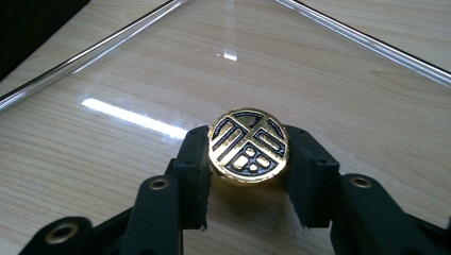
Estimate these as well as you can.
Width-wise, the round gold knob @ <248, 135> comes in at 2.9 centimeters.
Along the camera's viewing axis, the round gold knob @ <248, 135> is 8.7 centimeters out.
